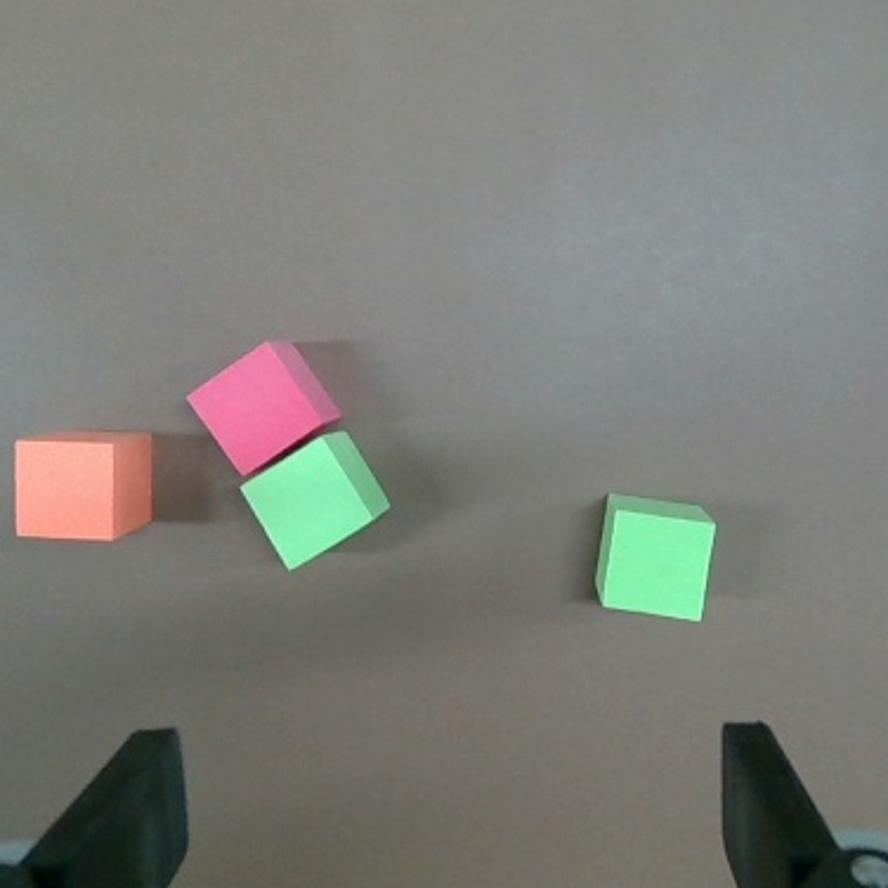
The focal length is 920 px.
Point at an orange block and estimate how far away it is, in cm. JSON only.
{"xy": [83, 487], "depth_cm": 54.3}
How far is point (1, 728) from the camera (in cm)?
61.7
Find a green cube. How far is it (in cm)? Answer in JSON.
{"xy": [315, 499], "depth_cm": 53.8}
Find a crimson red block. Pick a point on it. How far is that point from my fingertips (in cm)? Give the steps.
Where the fingertips would meet: pixel (455, 738), depth ≈ 16.4 cm
Crimson red block: pixel (263, 405), depth ≈ 53.9 cm
Forward = object depth - fingertip depth = 53.9 - 16.4 = 37.5 cm
Right of the fingertips ≈ -13.8 cm
Down from the fingertips ≈ -6.0 cm
Total distance = √(forward² + right² + down²) = √(37.5² + (-13.8)² + (-6.0)²) = 40.4 cm
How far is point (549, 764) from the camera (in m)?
0.611
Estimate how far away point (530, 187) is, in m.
0.584
